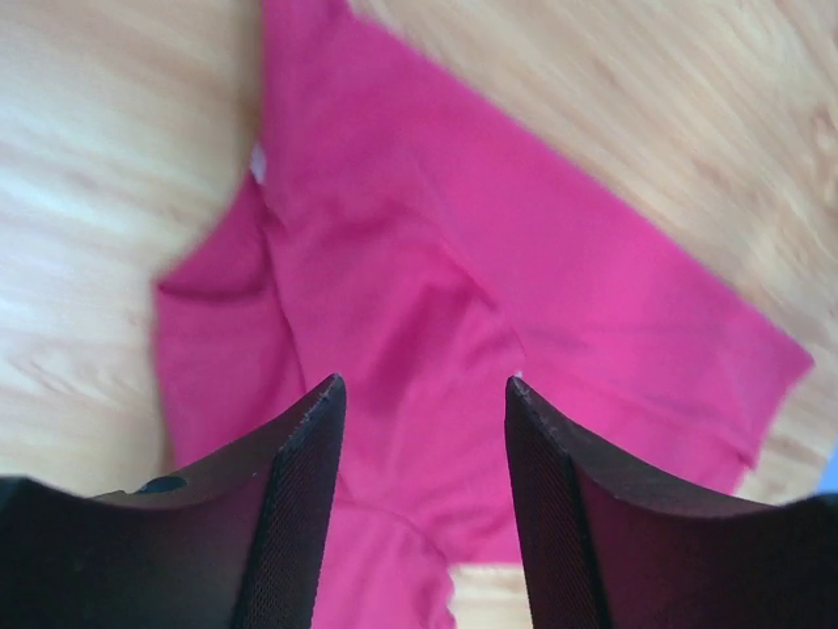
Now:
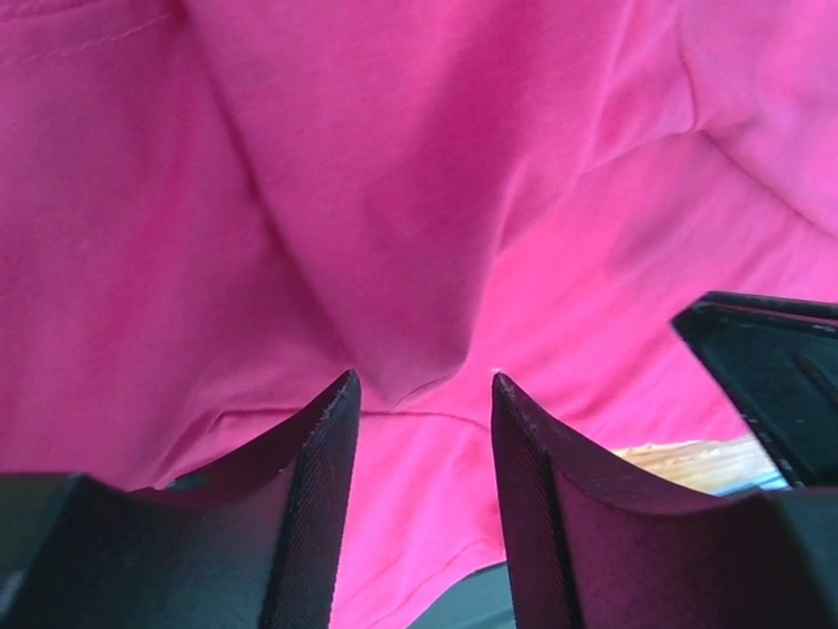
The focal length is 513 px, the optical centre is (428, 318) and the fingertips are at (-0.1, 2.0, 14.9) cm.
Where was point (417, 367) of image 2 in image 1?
[369, 468]
